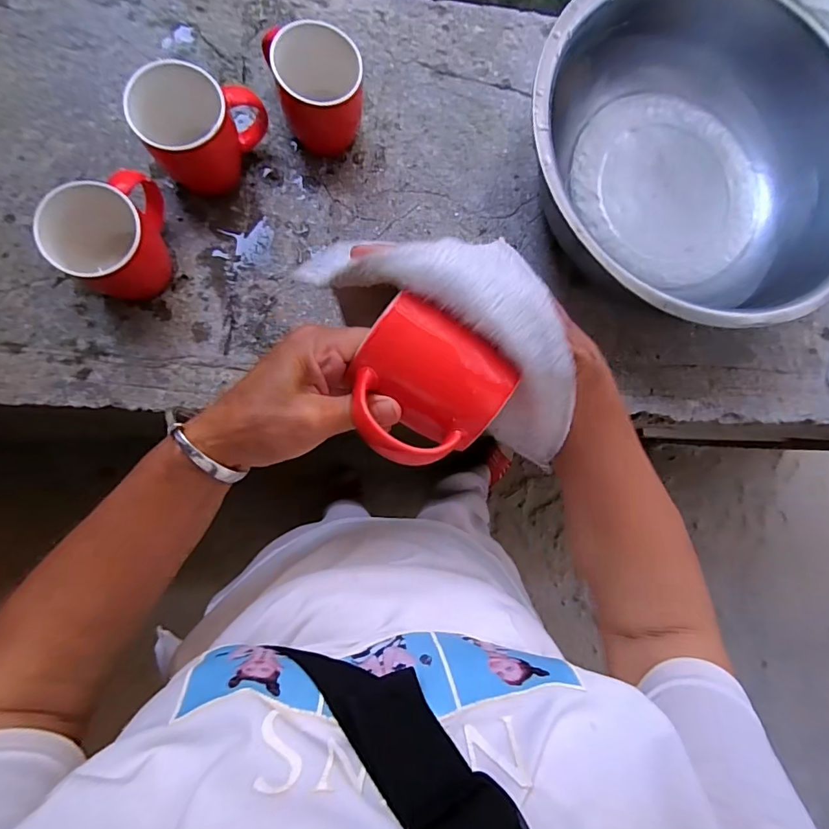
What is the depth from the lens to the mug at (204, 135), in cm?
43.0
